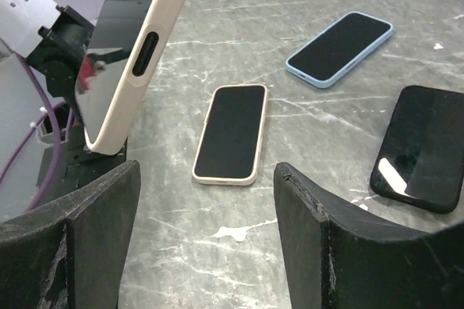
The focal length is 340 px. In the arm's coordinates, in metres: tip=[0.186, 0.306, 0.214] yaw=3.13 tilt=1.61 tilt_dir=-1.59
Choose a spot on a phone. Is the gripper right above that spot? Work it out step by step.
Phone: at (334, 52)
Going straight down, the gripper lands at: (266, 300)
Gap right in the image ≈ 0.122 m
Gap up in the image ≈ 0.299 m
Image right, in the arm's axes = (cos(yaw), sin(yaw)) = (cos(3.13), sin(3.13)) = (-1.000, 0.012)
Image up, in the arm's axes = (-sin(yaw), cos(yaw)) = (-0.012, -1.000)
Move = gap right × image right + gap up × image up = 0.122 × (-1.000, 0.012) + 0.299 × (-0.012, -1.000) = (-0.126, -0.298) m
Target = tip + move = (0.186, 0.306) + (-0.126, -0.298) = (0.060, 0.008) m
Distance to move = √((-0.126)² + (-0.298)²) = 0.324 m
Lined up (within 0.02 m)? 0.324 ≥ 0.02, so no
